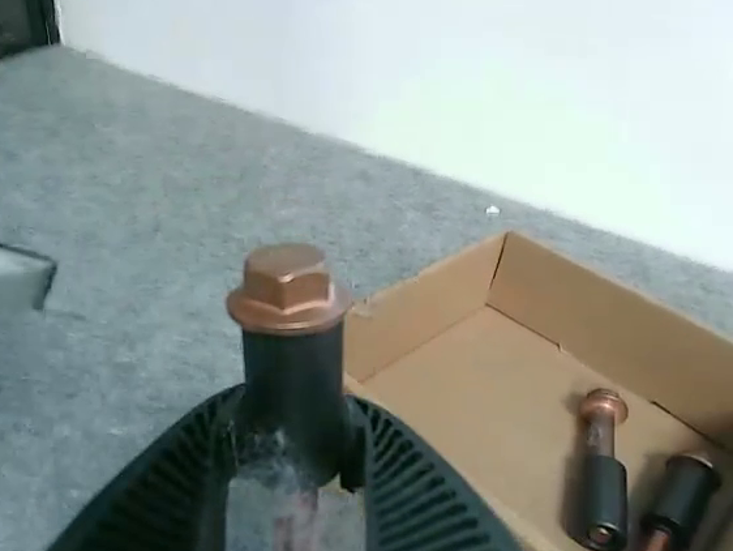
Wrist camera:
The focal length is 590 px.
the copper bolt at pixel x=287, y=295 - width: 18 mm.
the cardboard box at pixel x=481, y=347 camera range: 313 mm.
